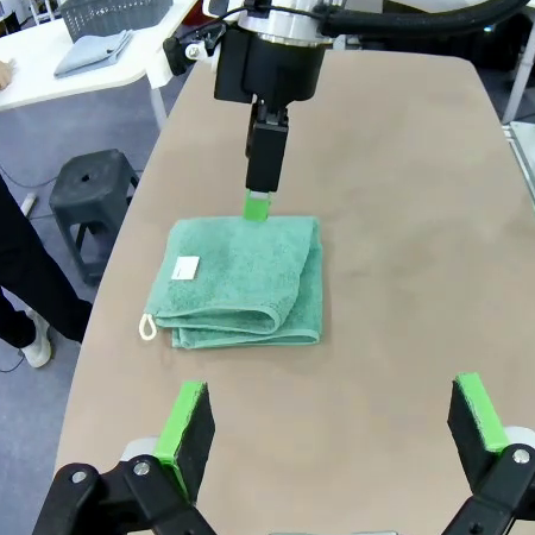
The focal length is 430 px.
Sliding the black stool seen at x=89, y=197 straight sideways out of the frame, which way is the shorter trip, right or left?
left
Would a gripper entering from the right border of the photo reach the basket seen at x=113, y=6 sooner than one entering from the left border?
no
Would a gripper entering from the right border of the photo reach the black stool seen at x=89, y=197 sooner than one entering from the left border?
no
